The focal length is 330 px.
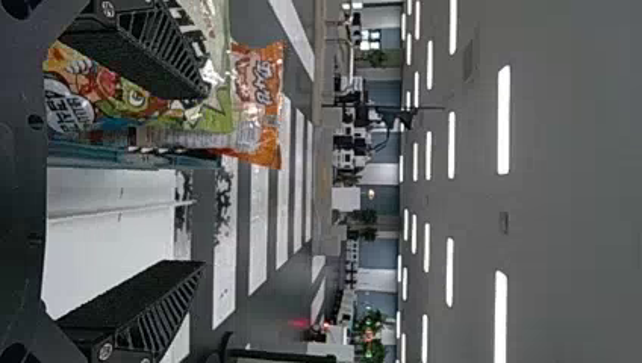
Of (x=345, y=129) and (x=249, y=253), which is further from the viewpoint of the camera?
(x=345, y=129)

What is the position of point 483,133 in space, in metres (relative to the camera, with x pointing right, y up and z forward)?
(2.260, 0.643, 4.547)

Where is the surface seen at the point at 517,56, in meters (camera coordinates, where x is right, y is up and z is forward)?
(2.150, 1.357, 3.575)

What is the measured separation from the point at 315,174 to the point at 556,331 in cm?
478.7

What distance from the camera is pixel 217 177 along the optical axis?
2430 millimetres

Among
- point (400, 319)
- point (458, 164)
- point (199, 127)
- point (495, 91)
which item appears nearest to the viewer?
point (199, 127)

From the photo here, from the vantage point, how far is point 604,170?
7.301 feet

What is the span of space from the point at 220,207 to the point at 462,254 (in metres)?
4.32

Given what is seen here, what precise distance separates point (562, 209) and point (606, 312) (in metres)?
0.82

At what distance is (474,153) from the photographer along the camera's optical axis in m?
4.91

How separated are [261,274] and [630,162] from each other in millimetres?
3139

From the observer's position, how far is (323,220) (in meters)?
7.16

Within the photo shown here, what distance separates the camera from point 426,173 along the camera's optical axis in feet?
28.54

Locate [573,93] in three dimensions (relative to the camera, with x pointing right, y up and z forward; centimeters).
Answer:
(200.9, 69.5, 259.3)

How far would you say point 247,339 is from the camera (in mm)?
3110

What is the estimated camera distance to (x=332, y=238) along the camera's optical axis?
691.2 centimetres

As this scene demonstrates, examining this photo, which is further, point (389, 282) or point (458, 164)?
point (389, 282)

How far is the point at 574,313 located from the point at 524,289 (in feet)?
2.56

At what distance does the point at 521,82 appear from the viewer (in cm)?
344.8

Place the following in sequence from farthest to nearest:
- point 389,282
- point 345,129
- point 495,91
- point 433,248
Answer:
point 389,282, point 345,129, point 433,248, point 495,91

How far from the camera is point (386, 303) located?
14.31m

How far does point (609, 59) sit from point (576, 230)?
4.078ft

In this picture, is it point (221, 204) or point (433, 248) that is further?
point (433, 248)
